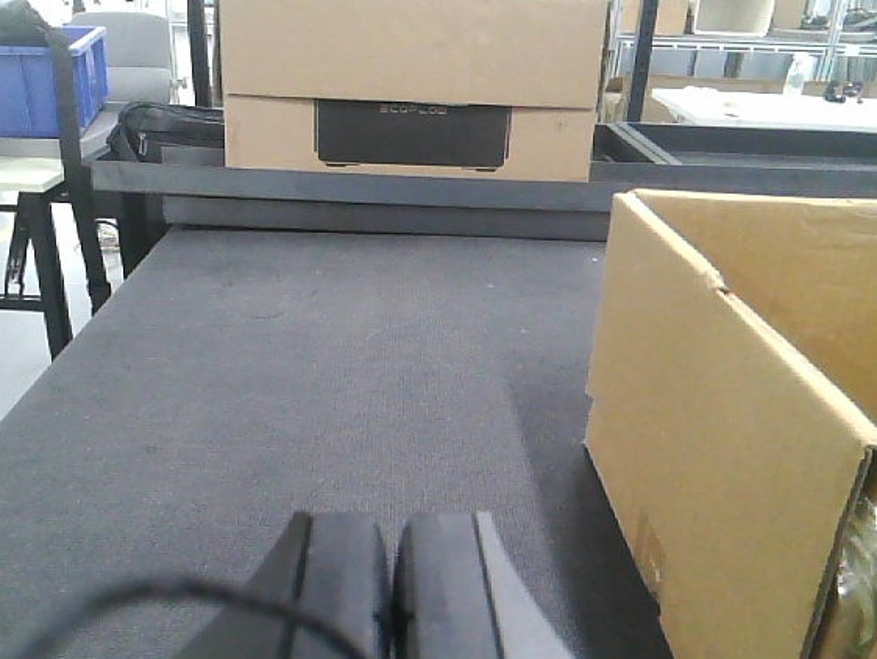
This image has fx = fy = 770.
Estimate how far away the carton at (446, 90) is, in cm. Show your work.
Real span ≈ 46.1 cm
Edges: (225, 90), (596, 90)
Span in pixels = 596 - 225 = 371 px
Depth = focal length * real span / span in pixels = 770 * 46.1 / 371 = 95.7 cm
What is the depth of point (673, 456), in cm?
39.9
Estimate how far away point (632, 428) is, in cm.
46.4
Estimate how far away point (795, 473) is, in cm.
27.8
